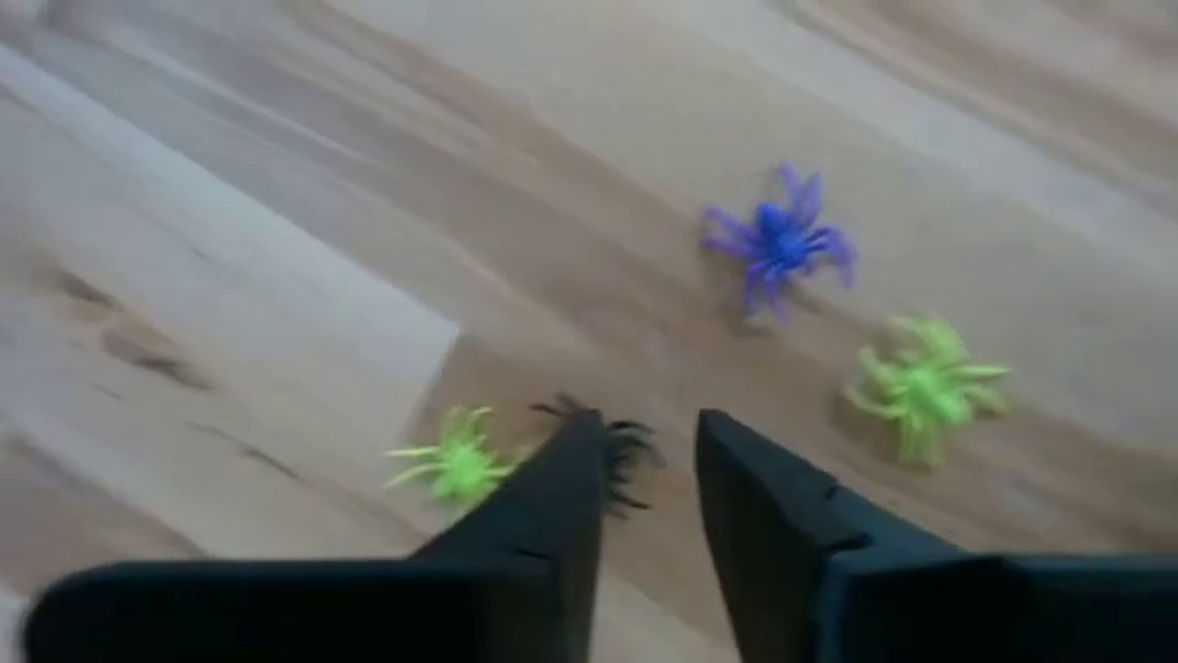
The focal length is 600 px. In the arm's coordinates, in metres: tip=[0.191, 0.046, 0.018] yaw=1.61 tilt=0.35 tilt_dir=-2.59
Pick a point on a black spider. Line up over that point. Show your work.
Black spider: pixel (628, 431)
Spot straight below the gripper: (669, 401)
Gap right in the image: about -0.010 m
Gap up in the image: about -0.008 m
Image right, in the arm's axes = (cos(yaw), sin(yaw)) = (cos(1.61), sin(1.61)) = (-0.039, 0.999)
Image up, in the arm's axes = (-sin(yaw), cos(yaw)) = (-0.999, -0.039)
Move = gap right * image right + gap up * image up = -0.010 * (-0.039, 0.999) + (-0.008) * (-0.999, -0.039) = (0.008, -0.010) m
Goal = tip + move = (0.191, 0.046) + (0.008, -0.010) = (0.199, 0.036) m
Length of the move = sqrt(0.008^2 + (-0.010)^2) = 0.013 m
Already lined up (within 0.02 m)? 0.013 < 0.02, so yes
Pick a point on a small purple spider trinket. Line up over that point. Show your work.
Small purple spider trinket: pixel (779, 242)
Spot straight below the gripper: (669, 401)
Gap right in the image: about 0.024 m
Gap up in the image: about 0.037 m
Image right, in the arm's axes = (cos(yaw), sin(yaw)) = (cos(1.61), sin(1.61)) = (-0.039, 0.999)
Image up, in the arm's axes = (-sin(yaw), cos(yaw)) = (-0.999, -0.039)
Move = gap right * image right + gap up * image up = 0.024 * (-0.039, 0.999) + 0.037 * (-0.999, -0.039) = (-0.038, 0.023) m
Goal = tip + move = (0.191, 0.046) + (-0.038, 0.023) = (0.153, 0.069) m
Length of the move = sqrt((-0.038)^2 + 0.023^2) = 0.044 m
Already lined up (within 0.02 m)? 0.044 >= 0.02, so no
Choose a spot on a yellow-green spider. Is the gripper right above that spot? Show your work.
Yellow-green spider: pixel (930, 395)
Spot straight below the gripper: (669, 401)
Gap right in the image: about 0.058 m
Gap up in the image: about 0.003 m
Image right, in the arm's axes = (cos(yaw), sin(yaw)) = (cos(1.61), sin(1.61)) = (-0.039, 0.999)
Image up, in the arm's axes = (-sin(yaw), cos(yaw)) = (-0.999, -0.039)
Move = gap right * image right + gap up * image up = 0.058 * (-0.039, 0.999) + 0.003 * (-0.999, -0.039) = (-0.005, 0.058) m
Goal = tip + move = (0.191, 0.046) + (-0.005, 0.058) = (0.186, 0.104) m
Length of the move = sqrt((-0.005)^2 + 0.058^2) = 0.058 m
Lined up (within 0.02 m)? 0.058 >= 0.02, so no
